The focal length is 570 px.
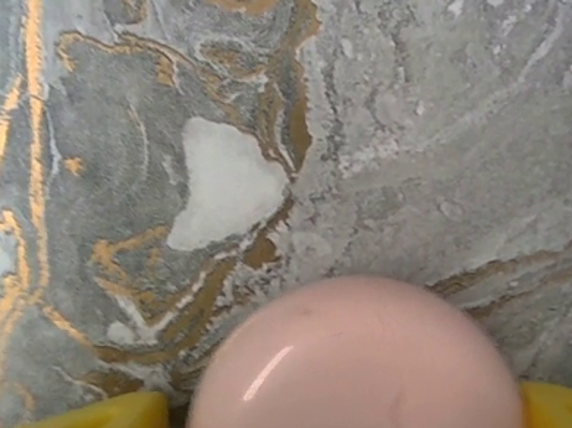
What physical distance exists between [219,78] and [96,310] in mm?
43

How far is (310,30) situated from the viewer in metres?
0.091

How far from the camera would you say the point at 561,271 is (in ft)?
0.311

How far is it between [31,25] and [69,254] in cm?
3.6

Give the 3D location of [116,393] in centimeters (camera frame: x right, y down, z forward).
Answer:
(-2.8, 3.0, 9.7)

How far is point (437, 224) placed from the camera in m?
0.094

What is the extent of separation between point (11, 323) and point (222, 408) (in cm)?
4.1

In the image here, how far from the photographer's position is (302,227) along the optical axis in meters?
0.094

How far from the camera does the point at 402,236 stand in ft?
0.310

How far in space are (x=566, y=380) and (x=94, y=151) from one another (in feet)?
0.290

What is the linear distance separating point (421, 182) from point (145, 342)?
2.06 inches

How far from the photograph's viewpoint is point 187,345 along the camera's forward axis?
9.7 cm

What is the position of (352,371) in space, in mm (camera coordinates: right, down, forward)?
(9, 21, 76)

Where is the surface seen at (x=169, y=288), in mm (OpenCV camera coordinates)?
(-19, 12, 96)

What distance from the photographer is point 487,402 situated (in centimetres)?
7.7

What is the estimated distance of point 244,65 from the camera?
0.301 ft

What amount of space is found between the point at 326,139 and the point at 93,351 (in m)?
0.051

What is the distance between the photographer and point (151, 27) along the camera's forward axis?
0.091m
